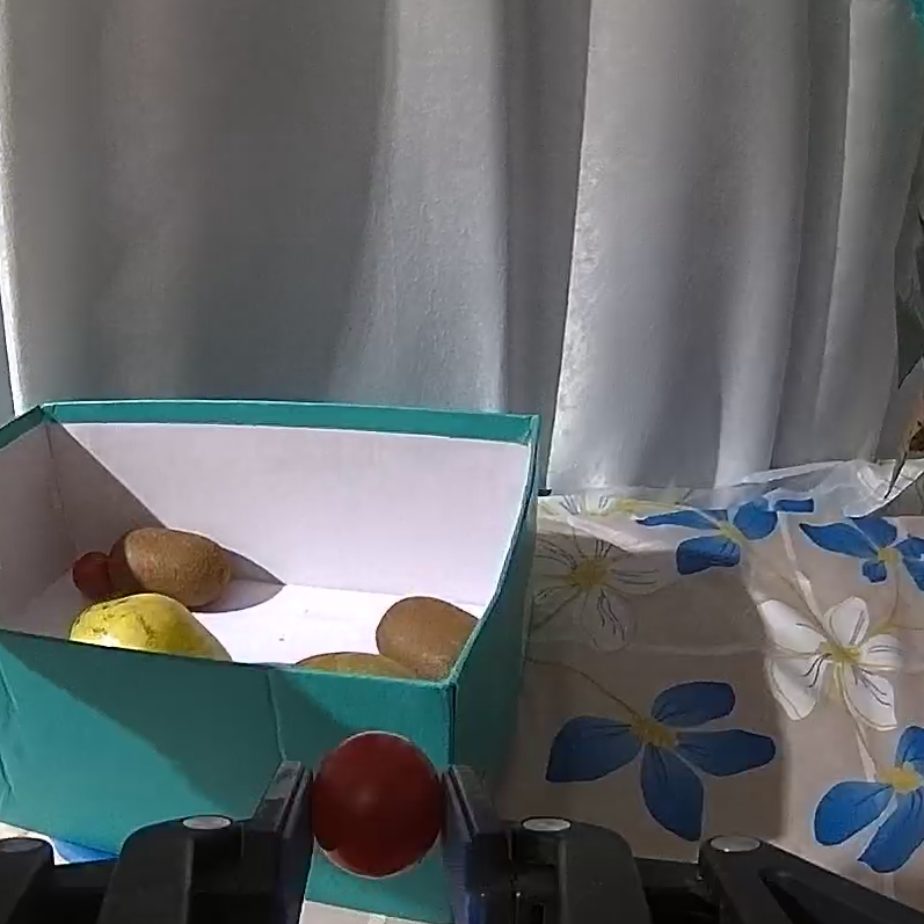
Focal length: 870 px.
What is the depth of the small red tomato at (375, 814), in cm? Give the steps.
Actual span ≈ 2.3 cm
Opposite edges: (375, 732), (375, 877)
Span in pixels = 877 - 732 = 145 px
Distance = focal length * actual span / span in pixels = 870 * 2.3 / 145 = 13.8 cm
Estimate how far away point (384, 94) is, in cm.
43.7
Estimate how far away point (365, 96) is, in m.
0.44
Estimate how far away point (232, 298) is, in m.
0.50
